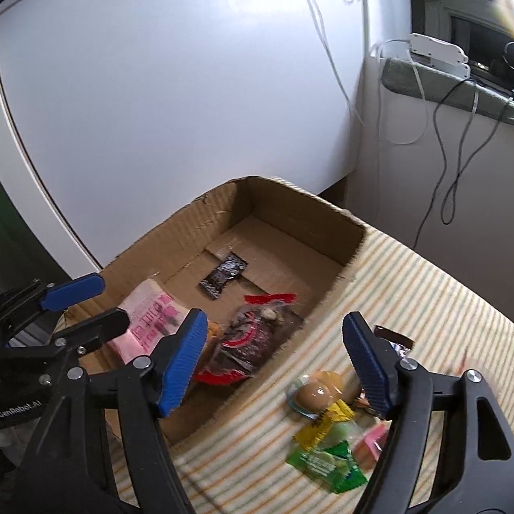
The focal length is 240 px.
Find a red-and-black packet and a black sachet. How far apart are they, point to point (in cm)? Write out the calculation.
Red-and-black packet: at (247, 338), depth ≈ 15.2 cm
Black sachet: at (226, 273), depth ≈ 24.8 cm
Offset in the image plane ≈ 4.6 cm
Depth offset = 24.8 − 15.2 = 9.6 cm
Straight-line distance = √(offset in the image plane² + depth offset²) = √(4.6² + 9.6²) = 10.6 cm
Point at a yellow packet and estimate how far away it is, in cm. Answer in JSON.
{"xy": [327, 421], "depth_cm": 13.8}
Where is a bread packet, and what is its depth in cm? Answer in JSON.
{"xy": [148, 314], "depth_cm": 18.8}
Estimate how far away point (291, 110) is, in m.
0.372
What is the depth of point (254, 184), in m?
0.286
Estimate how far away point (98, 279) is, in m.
0.159
